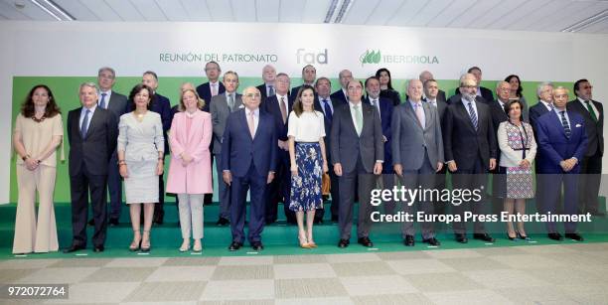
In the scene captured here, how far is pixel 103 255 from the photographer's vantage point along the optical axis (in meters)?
3.98

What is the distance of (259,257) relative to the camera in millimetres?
3875

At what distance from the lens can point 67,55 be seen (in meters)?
5.99

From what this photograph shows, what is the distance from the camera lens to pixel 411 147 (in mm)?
4305

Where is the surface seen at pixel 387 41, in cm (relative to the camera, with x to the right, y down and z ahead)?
(136, -181, 641)

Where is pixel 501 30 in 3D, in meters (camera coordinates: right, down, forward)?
(3.30, -2.05, 6.62)

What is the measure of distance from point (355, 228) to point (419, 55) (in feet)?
10.9

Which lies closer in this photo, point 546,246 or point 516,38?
point 546,246

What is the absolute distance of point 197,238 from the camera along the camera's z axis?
416 centimetres

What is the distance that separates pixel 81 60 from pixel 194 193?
349cm

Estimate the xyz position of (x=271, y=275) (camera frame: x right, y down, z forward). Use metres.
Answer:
(-0.26, 1.01, 3.24)

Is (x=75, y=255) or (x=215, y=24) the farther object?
(x=215, y=24)

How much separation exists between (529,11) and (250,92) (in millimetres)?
4517

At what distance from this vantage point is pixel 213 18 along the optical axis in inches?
238

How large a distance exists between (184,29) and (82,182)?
9.89 feet

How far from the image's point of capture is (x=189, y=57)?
6.14 meters

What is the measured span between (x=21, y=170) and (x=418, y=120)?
4.24 meters

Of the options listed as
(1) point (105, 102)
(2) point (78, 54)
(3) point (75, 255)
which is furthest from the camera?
(2) point (78, 54)

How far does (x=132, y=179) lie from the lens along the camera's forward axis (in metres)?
4.08

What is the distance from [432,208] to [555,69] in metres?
4.23

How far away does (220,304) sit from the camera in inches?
101

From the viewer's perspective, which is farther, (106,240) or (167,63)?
(167,63)

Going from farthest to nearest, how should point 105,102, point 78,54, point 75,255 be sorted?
point 78,54 > point 105,102 > point 75,255
